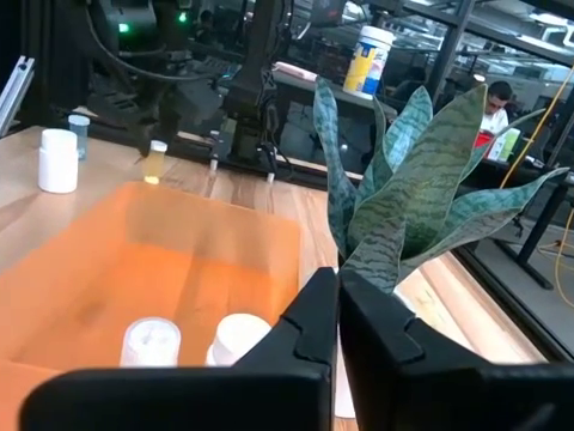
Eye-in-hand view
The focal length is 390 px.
Please report the distance between the lens and the basket seen at <57, 287>.
~0.31 m.
Camera-to-surface at <148, 36> range?
~0.43 m.
how far away is the surface at <135, 281> from the camera in this shot
~0.37 m.
What's the difference between how far the surface at <531, 64> is and how far the surface at <303, 303> is from the camera?
~3.11 m.
Is the surface at <353, 219> further away from the camera than the surface at <403, 67>? Reply YES or NO.
NO.
Tell me the distance from the viewpoint to the surface at <166, 103>.
~0.50 m.
need distance the basket seen at <57, 287> to the surface at <135, 281>
~0.07 m.
